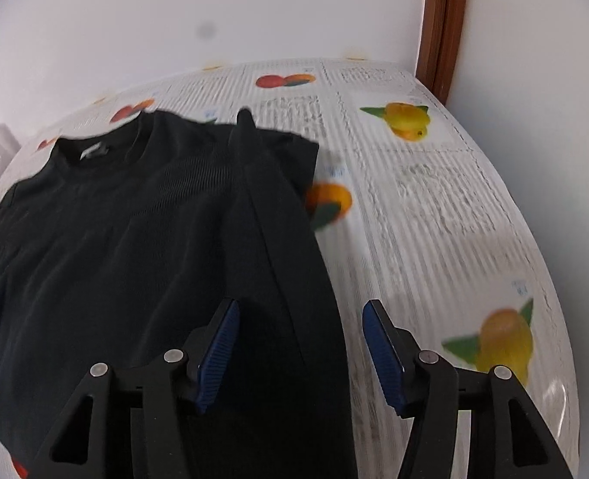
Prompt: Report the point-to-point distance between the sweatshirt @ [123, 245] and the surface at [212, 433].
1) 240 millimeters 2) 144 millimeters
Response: 2) 144 millimeters

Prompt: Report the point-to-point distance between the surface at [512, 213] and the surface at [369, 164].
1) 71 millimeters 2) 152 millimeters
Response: 2) 152 millimeters

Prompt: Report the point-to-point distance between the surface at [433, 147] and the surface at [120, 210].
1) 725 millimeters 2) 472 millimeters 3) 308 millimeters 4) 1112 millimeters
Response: 3) 308 millimeters

